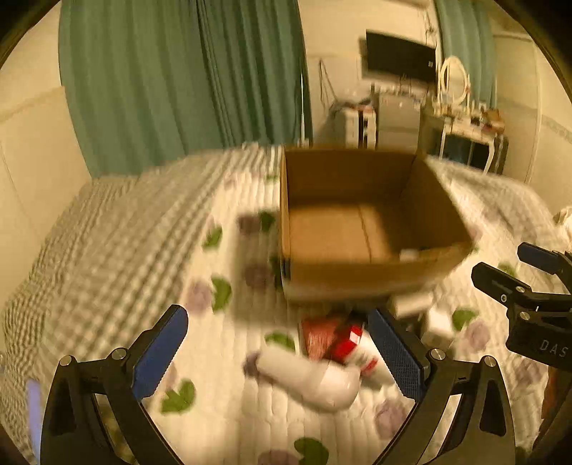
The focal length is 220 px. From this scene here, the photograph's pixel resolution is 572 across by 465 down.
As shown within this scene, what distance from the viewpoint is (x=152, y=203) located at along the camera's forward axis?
1.067 ft

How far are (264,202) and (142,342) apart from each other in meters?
0.343

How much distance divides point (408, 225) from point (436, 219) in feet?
0.248

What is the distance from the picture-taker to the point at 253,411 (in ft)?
0.555

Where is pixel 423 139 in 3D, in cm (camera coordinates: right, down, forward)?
(144.4, -104.3, 164.2)

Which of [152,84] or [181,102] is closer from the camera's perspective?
[152,84]

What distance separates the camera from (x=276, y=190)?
415 mm

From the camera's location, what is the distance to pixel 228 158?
0.519 m

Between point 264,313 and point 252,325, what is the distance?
2.2 cm

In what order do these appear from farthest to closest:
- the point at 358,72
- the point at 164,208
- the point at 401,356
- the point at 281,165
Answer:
the point at 358,72 → the point at 164,208 → the point at 281,165 → the point at 401,356

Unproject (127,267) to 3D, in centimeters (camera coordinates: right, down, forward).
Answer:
(-18.6, 2.8, 22.7)

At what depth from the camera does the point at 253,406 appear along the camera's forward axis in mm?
173

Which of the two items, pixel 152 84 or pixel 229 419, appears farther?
pixel 152 84

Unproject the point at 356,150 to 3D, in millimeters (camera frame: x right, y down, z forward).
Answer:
(116, -139, 287)

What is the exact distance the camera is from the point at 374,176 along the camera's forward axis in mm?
323

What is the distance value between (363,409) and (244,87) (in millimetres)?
2345

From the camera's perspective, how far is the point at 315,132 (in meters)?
1.939

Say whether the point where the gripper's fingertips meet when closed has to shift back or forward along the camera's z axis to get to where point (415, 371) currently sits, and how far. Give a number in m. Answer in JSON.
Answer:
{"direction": "back", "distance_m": 0.074}

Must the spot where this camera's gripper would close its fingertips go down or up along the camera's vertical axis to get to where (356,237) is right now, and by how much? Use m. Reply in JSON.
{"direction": "up", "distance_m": 0.046}

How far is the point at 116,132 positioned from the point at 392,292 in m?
1.271

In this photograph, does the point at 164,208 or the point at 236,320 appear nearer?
the point at 236,320

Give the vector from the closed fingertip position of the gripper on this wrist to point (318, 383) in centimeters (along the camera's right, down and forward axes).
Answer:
(3.6, 8.6, 3.2)

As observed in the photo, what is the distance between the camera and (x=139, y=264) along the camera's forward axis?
236 mm

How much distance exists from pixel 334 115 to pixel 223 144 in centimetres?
115.2

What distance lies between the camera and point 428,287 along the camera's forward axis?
226mm

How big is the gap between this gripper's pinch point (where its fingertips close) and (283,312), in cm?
14.0

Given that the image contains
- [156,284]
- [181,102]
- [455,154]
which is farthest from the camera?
[455,154]
